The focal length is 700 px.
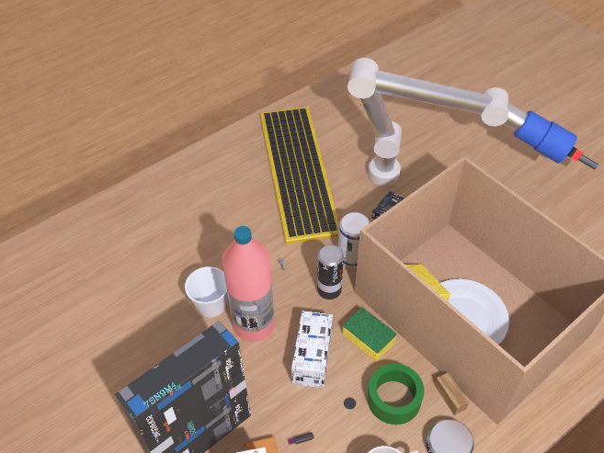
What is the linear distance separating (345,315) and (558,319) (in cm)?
45.0

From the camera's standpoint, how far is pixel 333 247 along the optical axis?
1435mm

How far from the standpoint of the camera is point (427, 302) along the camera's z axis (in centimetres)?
129.5

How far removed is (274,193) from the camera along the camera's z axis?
5.596 feet

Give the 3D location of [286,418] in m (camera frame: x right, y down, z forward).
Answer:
(-0.030, 0.370, 1.348)

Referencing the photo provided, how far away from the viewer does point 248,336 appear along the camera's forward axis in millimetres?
1438

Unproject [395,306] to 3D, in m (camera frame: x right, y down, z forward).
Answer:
(0.188, 0.160, 1.406)

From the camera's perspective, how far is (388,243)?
4.818ft

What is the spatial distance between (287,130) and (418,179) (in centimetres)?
36.0

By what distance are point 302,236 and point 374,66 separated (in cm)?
40.7

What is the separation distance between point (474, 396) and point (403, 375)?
0.466ft

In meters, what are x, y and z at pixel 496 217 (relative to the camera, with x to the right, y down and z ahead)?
(0.412, -0.019, 1.482)

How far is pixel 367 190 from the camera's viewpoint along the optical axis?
1.708 meters

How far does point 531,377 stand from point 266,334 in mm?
527

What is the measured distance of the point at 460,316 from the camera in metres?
1.231

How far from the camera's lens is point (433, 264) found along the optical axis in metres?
1.566

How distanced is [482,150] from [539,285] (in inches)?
17.31

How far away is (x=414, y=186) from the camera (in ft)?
5.628
